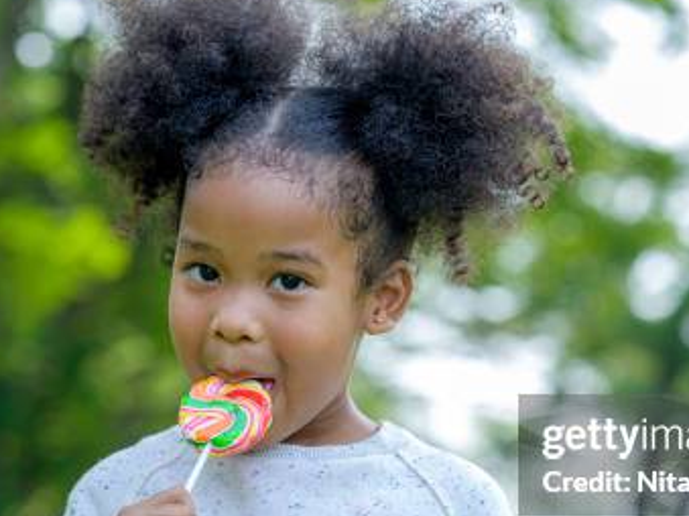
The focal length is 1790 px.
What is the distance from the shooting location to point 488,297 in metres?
10.6

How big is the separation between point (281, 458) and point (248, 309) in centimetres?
23

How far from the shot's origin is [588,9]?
826cm

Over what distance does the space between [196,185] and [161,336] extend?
725cm

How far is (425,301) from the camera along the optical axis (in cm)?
1110

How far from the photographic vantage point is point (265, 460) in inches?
87.3

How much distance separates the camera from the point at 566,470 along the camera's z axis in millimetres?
4767

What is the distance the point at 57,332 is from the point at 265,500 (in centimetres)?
802

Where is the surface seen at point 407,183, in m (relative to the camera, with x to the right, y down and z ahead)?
(0.08, -0.09, 2.24)

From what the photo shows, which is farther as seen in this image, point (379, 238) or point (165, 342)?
point (165, 342)

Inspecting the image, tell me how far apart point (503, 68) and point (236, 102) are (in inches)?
13.8

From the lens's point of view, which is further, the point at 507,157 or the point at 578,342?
the point at 578,342

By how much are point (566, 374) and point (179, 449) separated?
8.19 m

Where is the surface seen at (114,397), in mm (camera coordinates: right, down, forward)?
(-1307, 793, 10202)

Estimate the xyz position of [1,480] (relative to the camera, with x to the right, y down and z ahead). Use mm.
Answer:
(-1827, 1185, 9543)

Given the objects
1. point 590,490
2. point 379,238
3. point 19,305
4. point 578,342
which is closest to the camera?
point 379,238

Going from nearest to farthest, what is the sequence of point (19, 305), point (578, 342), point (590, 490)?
point (590, 490)
point (19, 305)
point (578, 342)

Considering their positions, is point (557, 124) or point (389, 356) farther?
point (389, 356)

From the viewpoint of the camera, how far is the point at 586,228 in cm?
932

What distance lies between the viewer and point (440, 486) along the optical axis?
7.29 feet

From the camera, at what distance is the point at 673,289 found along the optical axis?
9530 mm

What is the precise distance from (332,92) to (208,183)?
0.78ft

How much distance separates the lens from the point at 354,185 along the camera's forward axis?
86.2 inches
